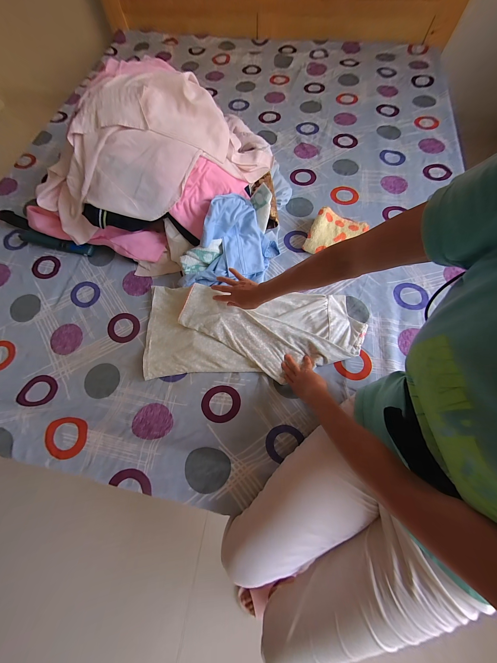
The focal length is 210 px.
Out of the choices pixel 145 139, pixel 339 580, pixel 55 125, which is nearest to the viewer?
pixel 339 580

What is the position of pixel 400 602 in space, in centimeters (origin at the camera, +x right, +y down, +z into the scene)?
(21.4, 38.0, 30.2)

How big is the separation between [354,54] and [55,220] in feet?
5.17

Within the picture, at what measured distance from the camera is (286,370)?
0.56 metres

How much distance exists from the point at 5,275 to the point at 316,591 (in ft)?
3.74

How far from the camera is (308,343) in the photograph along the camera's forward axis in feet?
1.87

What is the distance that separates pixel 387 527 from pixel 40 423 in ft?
2.39

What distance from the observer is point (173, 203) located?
0.57 meters

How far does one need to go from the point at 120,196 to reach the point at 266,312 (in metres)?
0.48

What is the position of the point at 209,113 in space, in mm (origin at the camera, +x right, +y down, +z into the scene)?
(-95, -525, 518)

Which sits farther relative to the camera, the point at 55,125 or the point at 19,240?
the point at 55,125

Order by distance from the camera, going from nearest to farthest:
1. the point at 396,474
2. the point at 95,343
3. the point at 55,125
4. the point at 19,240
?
1. the point at 396,474
2. the point at 95,343
3. the point at 19,240
4. the point at 55,125

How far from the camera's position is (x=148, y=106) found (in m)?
0.48

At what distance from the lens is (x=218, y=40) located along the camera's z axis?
111.2 centimetres

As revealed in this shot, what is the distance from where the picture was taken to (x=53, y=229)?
0.69 m

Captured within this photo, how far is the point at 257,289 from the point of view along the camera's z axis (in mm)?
503

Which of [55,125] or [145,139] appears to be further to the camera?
[55,125]

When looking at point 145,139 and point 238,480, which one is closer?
point 238,480

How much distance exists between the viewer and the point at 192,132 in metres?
0.53

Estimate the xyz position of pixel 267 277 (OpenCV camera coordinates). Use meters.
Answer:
(0.057, -0.167, 0.664)

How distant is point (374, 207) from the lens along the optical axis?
2.432ft

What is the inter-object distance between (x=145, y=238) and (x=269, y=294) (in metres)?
0.45

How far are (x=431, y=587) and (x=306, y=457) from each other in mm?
216
